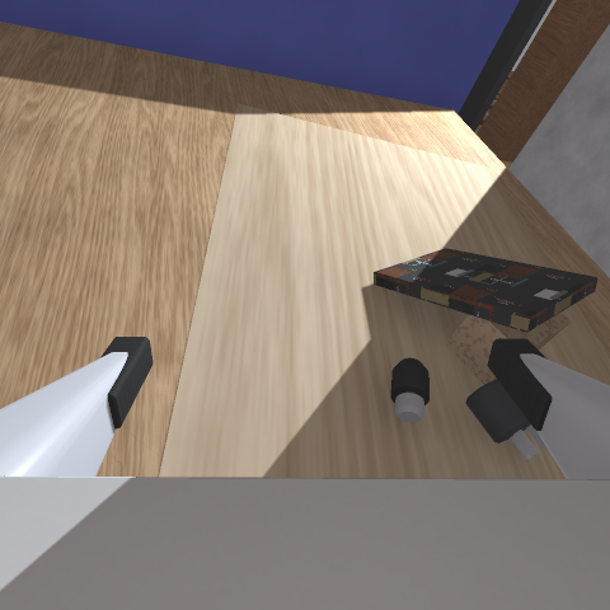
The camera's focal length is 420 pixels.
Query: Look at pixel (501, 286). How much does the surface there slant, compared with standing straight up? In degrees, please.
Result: about 59°
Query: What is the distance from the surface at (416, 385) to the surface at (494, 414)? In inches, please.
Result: about 2.1 inches
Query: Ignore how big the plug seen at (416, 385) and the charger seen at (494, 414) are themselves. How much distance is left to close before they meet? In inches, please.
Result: about 1.2 inches
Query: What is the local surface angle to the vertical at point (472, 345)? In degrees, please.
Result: about 0°
